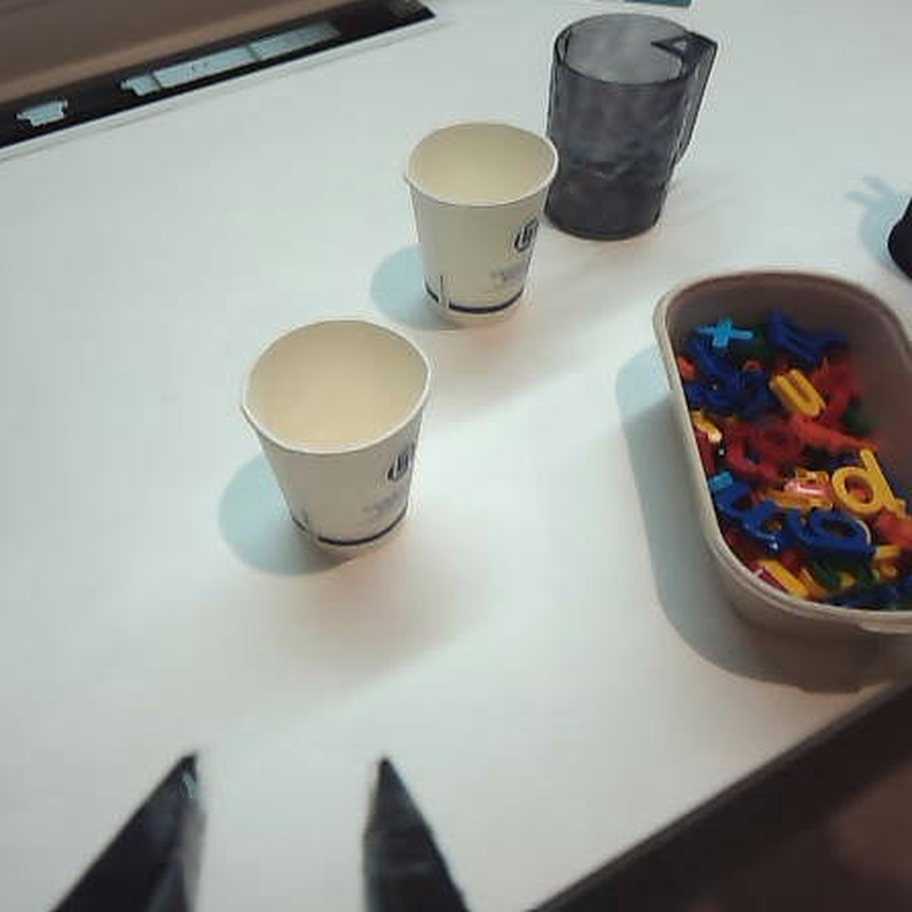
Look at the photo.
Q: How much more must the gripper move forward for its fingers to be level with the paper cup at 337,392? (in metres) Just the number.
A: 0.30
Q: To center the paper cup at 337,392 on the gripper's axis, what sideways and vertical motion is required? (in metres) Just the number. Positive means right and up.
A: (-0.01, -0.11)
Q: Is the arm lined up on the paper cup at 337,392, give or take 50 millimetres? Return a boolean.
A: False
